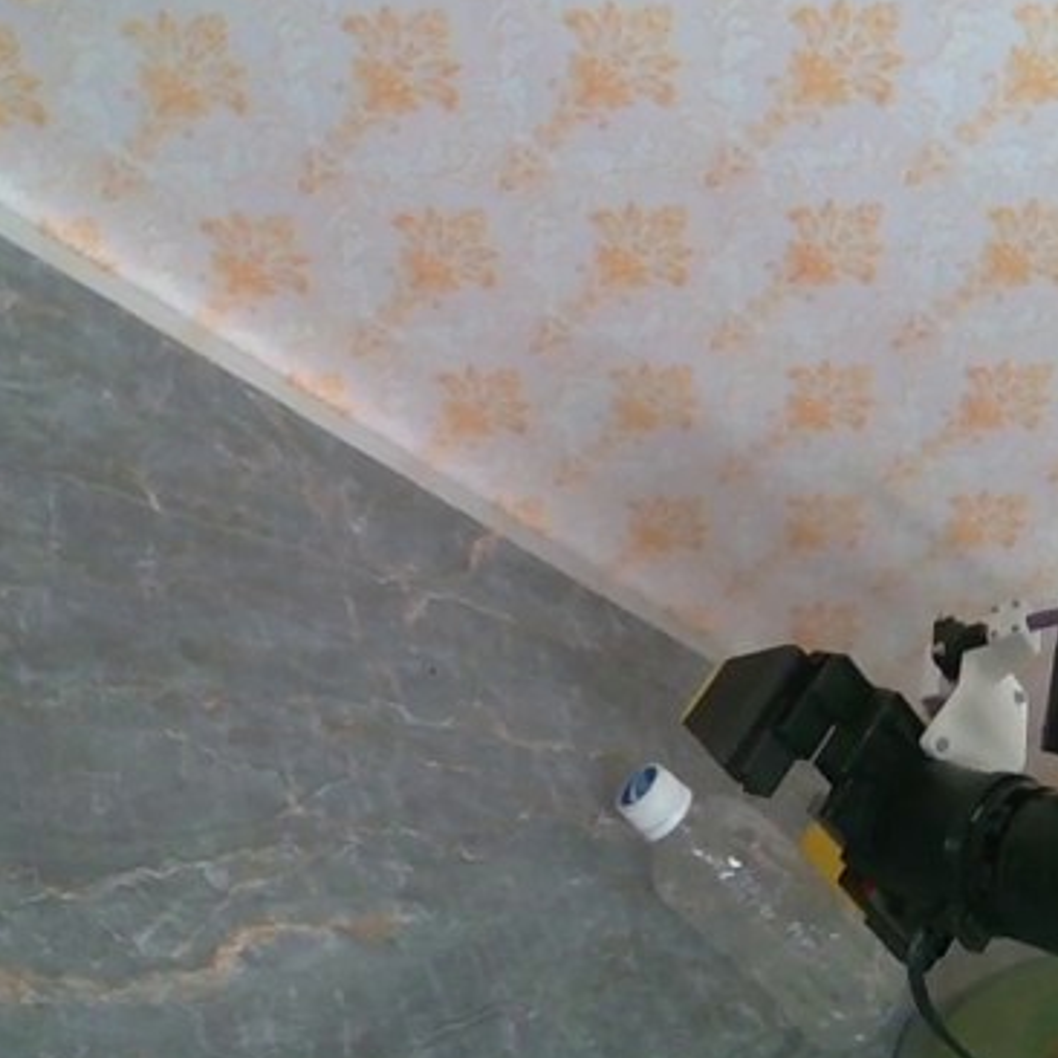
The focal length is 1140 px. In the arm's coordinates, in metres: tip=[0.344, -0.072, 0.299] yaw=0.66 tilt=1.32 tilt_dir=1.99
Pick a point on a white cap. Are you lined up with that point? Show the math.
White cap: pixel (657, 799)
Going straight down, the gripper lands: below the picture
Gap right in the picture ≈ 0.294 m
Gap up in the picture ≈ 0.244 m
Picture right, in the arm's axes = (cos(yaw), sin(yaw)) = (cos(0.66), sin(0.66)) = (0.790, 0.613)
Picture up, in the arm's axes = (-sin(yaw), cos(yaw)) = (-0.613, 0.790)
Move = gap right × picture right + gap up × picture up = 0.294 × (0.790, 0.613) + 0.244 × (-0.613, 0.790) = (0.083, 0.373) m
Target = tip + move = (0.344, -0.072) + (0.083, 0.373) = (0.427, 0.301) m
Length of the move = √(0.083² + 0.373²) = 0.382 m
Lined up (within 0.02 m)? 0.382 ≥ 0.02, so no
